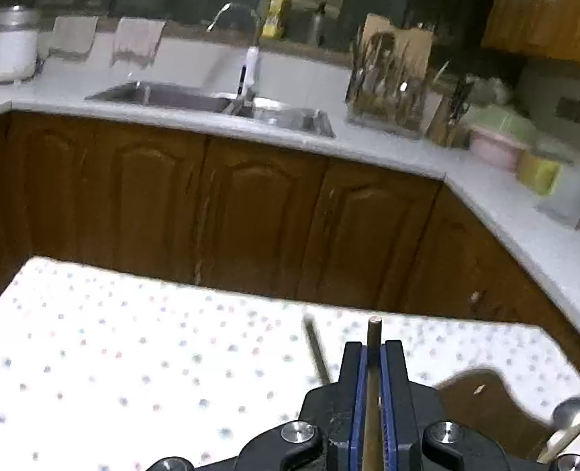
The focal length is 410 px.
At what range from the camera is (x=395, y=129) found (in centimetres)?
150.5

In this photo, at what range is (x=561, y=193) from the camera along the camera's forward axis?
3.115ft

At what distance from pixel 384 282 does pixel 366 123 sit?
0.61m

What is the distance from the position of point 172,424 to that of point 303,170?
3.078ft

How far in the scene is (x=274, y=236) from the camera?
1.29m

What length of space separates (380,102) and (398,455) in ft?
4.94

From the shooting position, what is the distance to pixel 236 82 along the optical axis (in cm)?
158.5

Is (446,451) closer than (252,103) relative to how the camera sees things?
Yes

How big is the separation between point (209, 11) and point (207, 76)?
0.33m

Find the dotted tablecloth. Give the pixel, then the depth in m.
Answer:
[53,378], 0.346 m

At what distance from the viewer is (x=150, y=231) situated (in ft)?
4.18

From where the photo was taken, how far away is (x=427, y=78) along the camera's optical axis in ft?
4.61

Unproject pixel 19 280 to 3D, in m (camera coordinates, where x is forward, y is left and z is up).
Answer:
(0.458, 0.360, -0.053)

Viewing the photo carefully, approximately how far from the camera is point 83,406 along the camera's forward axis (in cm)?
32.9

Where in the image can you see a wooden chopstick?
(372, 451)

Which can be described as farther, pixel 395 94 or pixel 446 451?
pixel 395 94

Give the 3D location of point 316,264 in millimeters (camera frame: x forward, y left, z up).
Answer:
(1333, -85, -94)

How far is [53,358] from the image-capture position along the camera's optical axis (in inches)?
14.46

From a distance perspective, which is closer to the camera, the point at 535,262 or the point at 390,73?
the point at 535,262
